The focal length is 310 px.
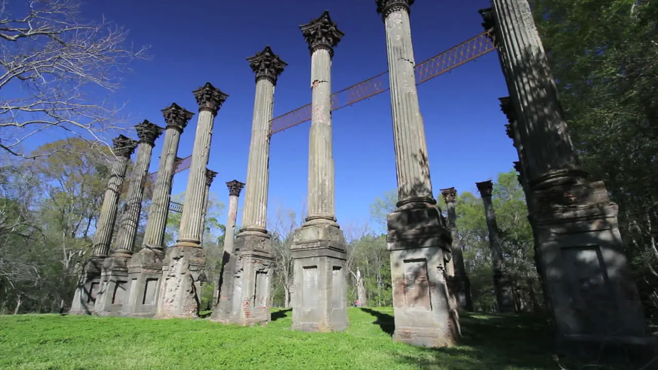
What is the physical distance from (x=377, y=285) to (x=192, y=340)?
38.0 metres

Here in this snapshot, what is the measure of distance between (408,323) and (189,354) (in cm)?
423

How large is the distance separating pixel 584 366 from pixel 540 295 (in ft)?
96.7

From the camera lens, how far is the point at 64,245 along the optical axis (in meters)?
21.6

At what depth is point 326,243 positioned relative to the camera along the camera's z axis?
889 cm

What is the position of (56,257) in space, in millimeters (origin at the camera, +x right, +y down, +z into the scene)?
(-18646, 4983, 21406)

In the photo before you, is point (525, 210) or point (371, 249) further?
point (371, 249)

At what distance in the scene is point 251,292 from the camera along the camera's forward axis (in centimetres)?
1053

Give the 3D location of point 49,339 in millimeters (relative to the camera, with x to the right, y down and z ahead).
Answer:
(-5941, 3290, 6633)

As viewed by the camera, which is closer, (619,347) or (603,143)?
(619,347)

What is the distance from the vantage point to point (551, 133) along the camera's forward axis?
575cm

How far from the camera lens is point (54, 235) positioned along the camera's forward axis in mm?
23031

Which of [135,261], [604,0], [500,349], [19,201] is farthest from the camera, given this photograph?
[19,201]

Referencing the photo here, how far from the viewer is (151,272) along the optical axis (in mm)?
14352

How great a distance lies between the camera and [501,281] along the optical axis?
18500 mm

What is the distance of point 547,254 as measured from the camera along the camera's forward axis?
5.18m

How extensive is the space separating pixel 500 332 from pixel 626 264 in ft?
14.5

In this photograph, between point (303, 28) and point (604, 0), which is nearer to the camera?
point (604, 0)

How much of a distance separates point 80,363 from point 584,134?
14285 mm

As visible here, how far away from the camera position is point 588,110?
9.60 m

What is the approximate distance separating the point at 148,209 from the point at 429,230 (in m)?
25.5

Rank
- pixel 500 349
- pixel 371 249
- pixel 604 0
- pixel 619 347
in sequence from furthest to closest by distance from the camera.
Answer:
pixel 371 249 → pixel 604 0 → pixel 500 349 → pixel 619 347

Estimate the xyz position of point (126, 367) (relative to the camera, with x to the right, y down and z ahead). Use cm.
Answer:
(-284, 255, 438)
